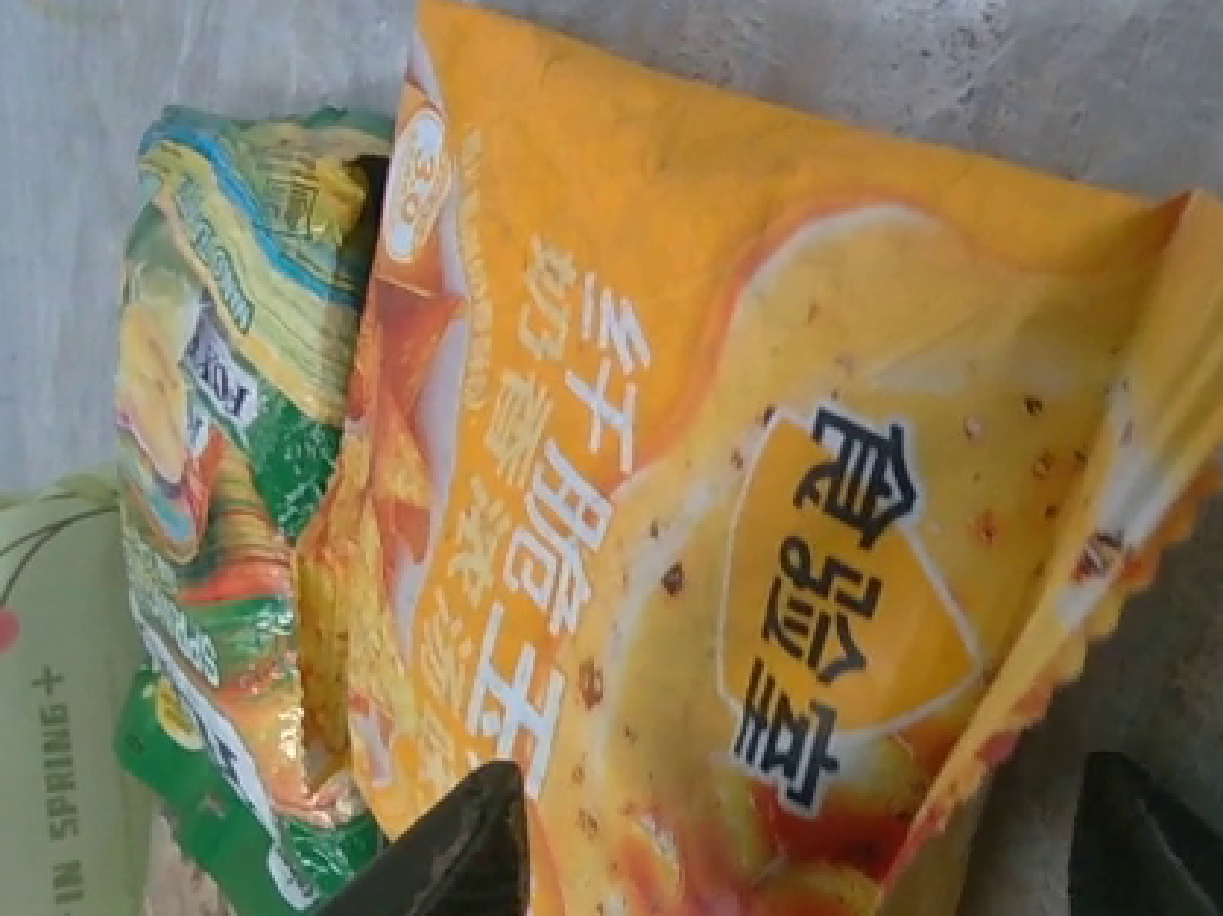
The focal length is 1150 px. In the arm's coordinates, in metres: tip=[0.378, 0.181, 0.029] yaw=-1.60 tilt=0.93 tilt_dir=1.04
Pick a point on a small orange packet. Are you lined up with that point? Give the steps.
Small orange packet: pixel (779, 431)
Going straight down, the gripper lands at: (805, 821)
Error right in the picture ≈ 0.000 m
Error up in the picture ≈ 0.033 m
Picture right, in the arm's axes = (cos(yaw), sin(yaw)) = (cos(-1.60), sin(-1.60)) = (-0.029, -1.000)
Picture up, in the arm's axes = (-sin(yaw), cos(yaw)) = (1.000, -0.029)
Move = error right × picture right + error up × picture up = 0.000 × (-0.029, -1.000) + 0.033 × (1.000, -0.029) = (0.033, -0.001) m
New position = tip + move = (0.378, 0.181) + (0.033, -0.001) = (0.411, 0.180) m
Distance to move = √(0.033² + (-0.001)²) = 0.033 m
Lined up (within 0.02 m)? 0.033 ≥ 0.02, so no
